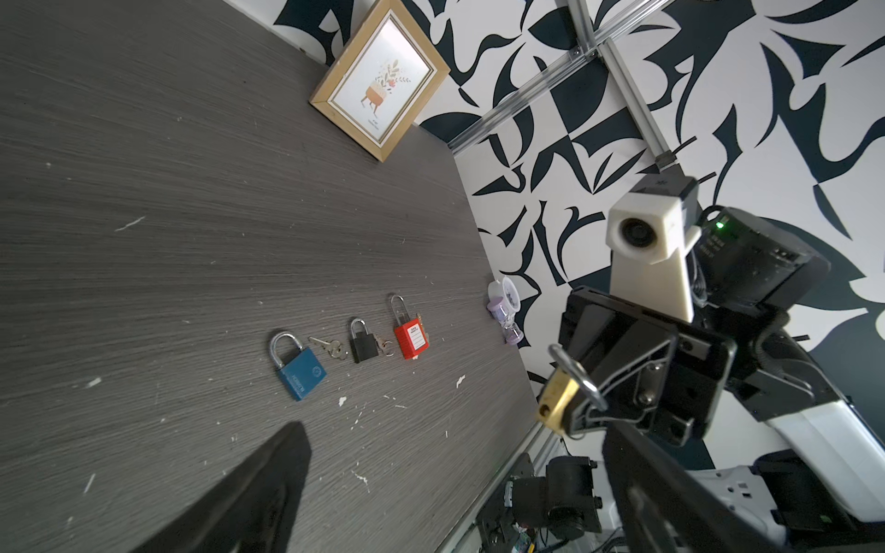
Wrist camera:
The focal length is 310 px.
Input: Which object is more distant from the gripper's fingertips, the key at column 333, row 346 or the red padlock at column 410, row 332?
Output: The red padlock
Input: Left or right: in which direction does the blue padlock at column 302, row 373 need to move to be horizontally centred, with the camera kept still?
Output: Right
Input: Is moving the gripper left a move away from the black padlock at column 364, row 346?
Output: No
